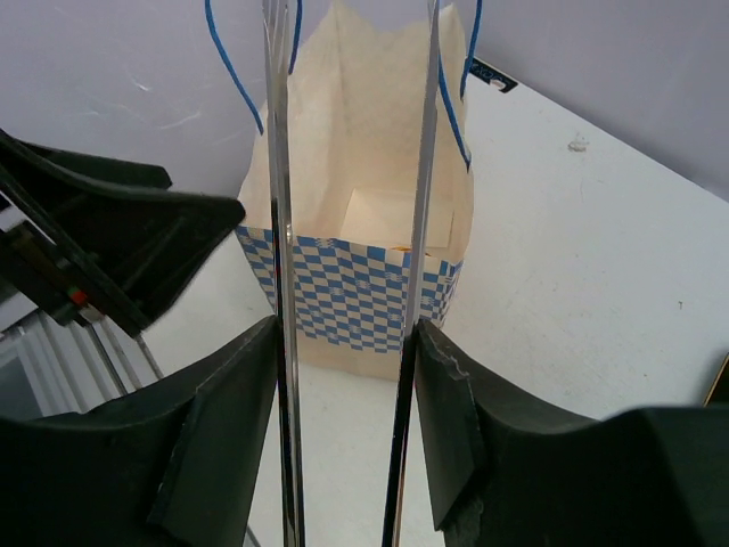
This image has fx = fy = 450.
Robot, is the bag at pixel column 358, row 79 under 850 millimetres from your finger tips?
yes

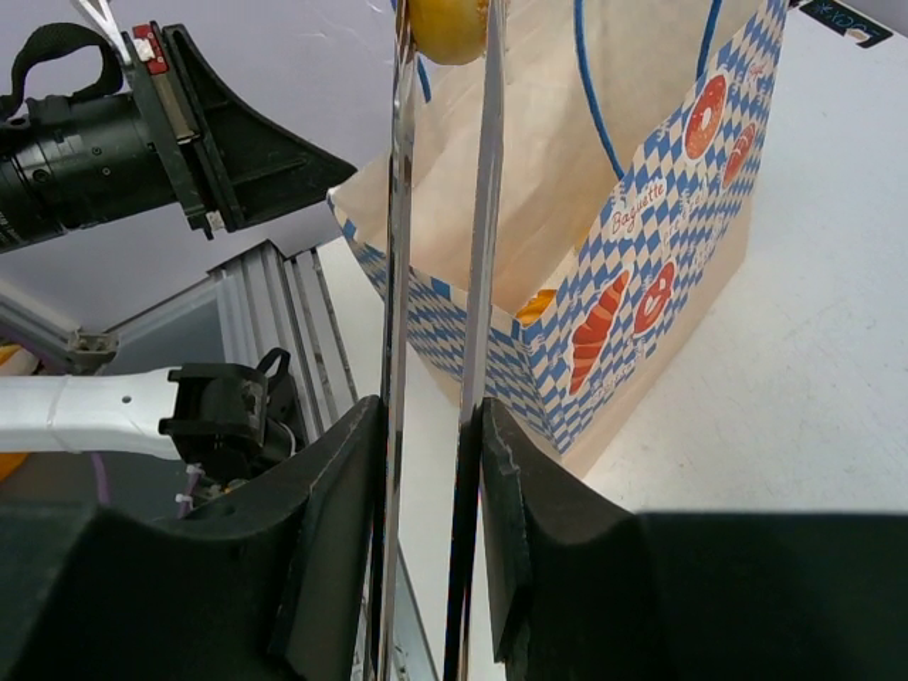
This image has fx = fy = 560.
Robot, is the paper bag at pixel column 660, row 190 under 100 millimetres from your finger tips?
no

